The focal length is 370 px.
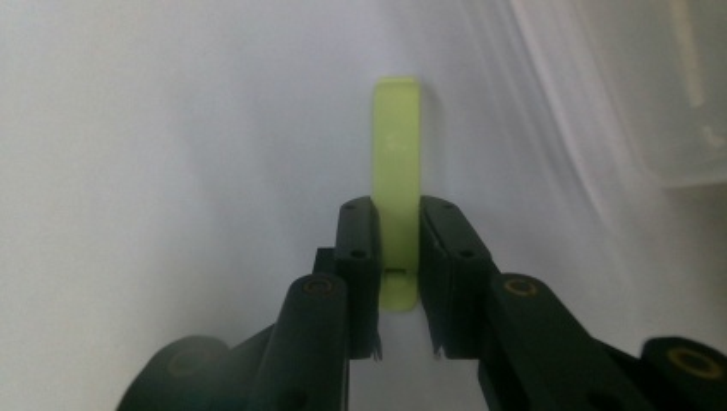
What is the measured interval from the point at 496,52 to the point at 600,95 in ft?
0.105

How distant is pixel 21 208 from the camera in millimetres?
135

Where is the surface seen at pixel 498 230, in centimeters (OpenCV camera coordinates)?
(4.0, 0.8, 11.0)

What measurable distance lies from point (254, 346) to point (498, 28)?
108mm

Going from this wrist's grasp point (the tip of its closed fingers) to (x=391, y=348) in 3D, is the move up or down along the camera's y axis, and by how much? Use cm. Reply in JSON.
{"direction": "down", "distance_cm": 3.8}

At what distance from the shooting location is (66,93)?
133 millimetres

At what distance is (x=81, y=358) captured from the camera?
13.0 centimetres

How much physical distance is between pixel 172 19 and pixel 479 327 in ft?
0.446

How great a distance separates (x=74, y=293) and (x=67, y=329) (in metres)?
0.013

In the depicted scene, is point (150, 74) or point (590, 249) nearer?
point (590, 249)

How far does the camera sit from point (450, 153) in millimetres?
112

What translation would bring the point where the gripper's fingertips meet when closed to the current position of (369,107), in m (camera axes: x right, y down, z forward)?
(-0.007, -0.037, 0.004)

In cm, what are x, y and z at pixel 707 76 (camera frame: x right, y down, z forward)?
(9.5, -3.5, 10.2)

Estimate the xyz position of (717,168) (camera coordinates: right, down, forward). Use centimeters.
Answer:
(9.7, -1.0, 10.1)

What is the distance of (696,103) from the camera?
4.02 inches

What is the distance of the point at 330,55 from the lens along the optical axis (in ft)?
0.388

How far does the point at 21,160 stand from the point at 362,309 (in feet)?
0.471

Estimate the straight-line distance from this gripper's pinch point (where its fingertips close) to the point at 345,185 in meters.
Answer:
0.020

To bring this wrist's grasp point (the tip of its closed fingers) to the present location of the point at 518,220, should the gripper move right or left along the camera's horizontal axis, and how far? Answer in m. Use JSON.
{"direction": "right", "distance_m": 0.037}

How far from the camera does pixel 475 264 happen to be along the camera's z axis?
0.229ft

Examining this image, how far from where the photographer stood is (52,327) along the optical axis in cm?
13.2

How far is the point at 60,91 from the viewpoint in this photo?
0.437 ft

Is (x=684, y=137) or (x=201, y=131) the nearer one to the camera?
(x=684, y=137)

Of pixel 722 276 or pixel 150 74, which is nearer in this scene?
pixel 722 276

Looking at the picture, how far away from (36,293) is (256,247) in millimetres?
86
